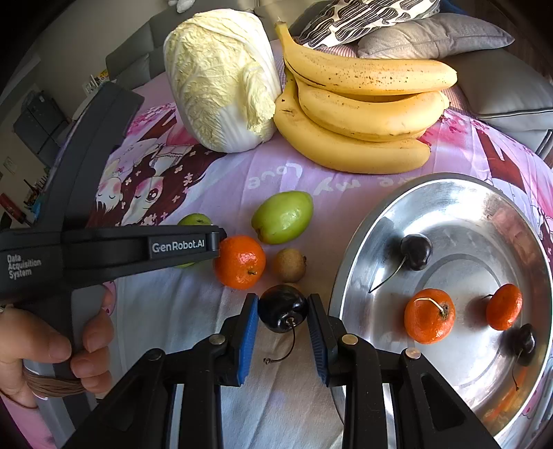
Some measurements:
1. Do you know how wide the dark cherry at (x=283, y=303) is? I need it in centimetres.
2.6
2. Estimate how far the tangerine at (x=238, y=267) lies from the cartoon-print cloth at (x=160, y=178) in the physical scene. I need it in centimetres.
20.0
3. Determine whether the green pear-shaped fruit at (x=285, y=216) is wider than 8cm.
No.
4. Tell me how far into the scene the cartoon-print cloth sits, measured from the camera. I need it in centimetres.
24.5
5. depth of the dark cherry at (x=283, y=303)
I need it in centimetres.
10.8
